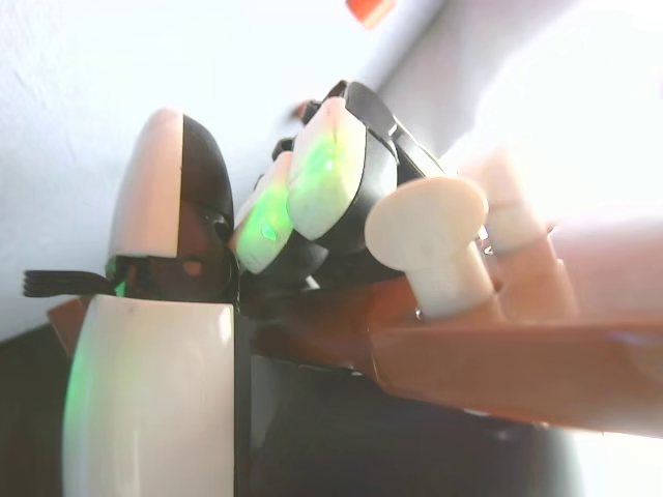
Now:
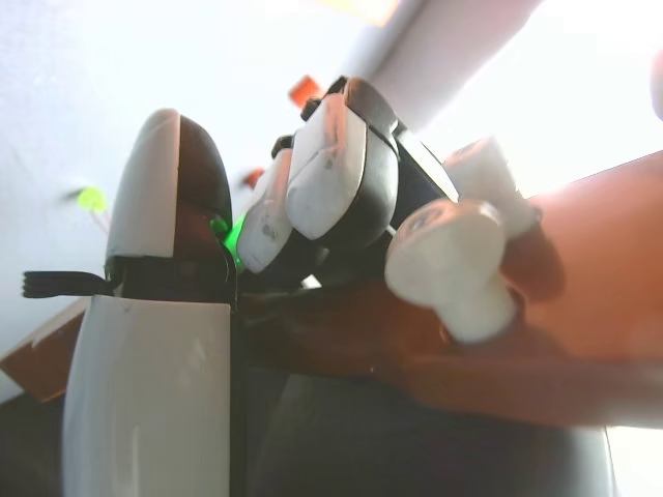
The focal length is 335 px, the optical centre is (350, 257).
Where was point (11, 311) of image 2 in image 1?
[65, 234]
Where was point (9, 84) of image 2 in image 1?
out of view
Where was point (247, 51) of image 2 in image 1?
out of view
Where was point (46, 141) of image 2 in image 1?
[47, 58]
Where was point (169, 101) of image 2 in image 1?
[187, 7]
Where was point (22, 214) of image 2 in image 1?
[46, 142]
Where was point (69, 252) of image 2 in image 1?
[109, 182]
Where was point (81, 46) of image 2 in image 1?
out of view
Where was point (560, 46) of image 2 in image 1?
out of view
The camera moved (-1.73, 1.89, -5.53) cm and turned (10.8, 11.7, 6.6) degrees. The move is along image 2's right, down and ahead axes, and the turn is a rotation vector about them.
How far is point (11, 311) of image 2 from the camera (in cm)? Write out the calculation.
In image 1: (65, 234)
Lens distortion: too large to triangulate
Depth by eye ≈ 32.6 cm
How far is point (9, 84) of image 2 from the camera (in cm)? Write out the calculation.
In image 1: out of view, so can't triangulate
Depth by eye ≈ 17.5 cm
